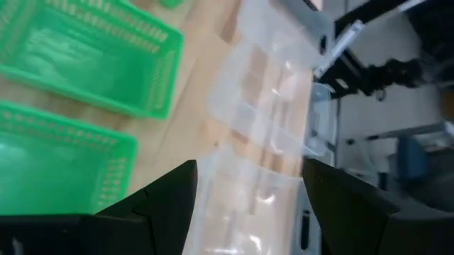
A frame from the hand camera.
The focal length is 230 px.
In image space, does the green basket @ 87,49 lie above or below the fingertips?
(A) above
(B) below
A

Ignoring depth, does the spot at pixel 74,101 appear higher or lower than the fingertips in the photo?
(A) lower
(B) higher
B

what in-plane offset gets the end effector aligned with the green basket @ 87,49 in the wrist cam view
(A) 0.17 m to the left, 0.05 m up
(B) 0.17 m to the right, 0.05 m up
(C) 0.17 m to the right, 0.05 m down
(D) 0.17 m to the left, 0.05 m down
A

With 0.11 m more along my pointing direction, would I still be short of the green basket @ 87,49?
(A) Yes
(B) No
A

